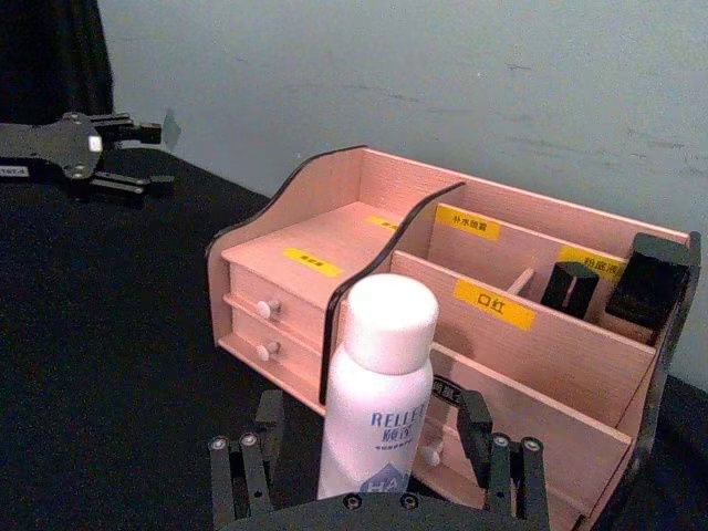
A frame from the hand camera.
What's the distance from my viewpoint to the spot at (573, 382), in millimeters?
249mm
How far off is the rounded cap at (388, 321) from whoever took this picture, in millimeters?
159mm
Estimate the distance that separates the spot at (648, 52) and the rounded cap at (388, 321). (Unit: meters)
0.323m
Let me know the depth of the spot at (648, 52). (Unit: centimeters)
32.5cm
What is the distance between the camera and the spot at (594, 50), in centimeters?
34.6cm
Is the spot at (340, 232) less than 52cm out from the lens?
Yes
